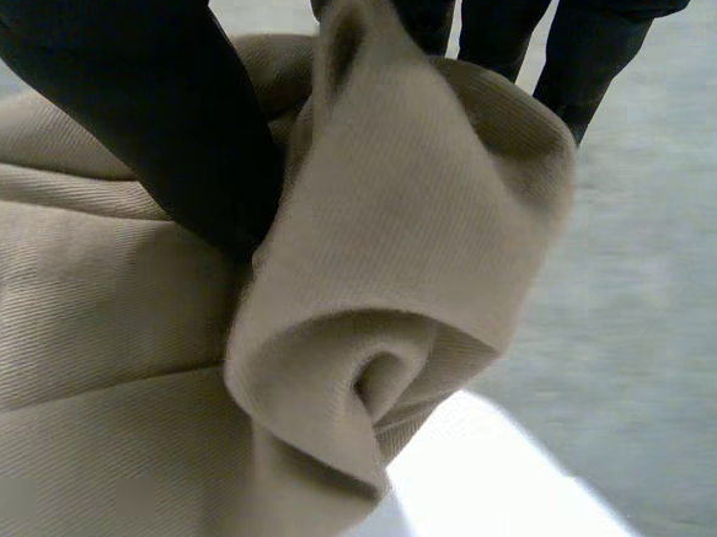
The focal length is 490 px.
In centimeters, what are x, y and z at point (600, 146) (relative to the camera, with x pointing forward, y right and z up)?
(52.4, 26.2, 13.2)

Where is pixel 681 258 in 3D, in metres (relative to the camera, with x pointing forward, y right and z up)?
(0.557, 0.369, 0.011)

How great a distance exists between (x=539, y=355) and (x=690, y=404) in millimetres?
208

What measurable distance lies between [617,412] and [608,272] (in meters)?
0.167

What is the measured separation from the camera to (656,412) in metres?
0.578

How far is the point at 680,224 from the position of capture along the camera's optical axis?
21.70 inches

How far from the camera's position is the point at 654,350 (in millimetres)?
567

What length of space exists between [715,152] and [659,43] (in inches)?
5.47

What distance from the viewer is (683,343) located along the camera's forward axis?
571 mm

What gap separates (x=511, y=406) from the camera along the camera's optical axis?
0.547m

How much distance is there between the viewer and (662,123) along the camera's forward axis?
1.744 feet

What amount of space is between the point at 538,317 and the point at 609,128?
219 mm

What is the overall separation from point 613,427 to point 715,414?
134 millimetres

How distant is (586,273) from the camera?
1.774 ft

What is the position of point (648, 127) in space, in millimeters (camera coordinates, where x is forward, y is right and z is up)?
(530, 317, 155)

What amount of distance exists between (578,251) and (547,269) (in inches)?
1.61

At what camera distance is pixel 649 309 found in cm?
55.9

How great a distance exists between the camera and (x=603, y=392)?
56.3 cm
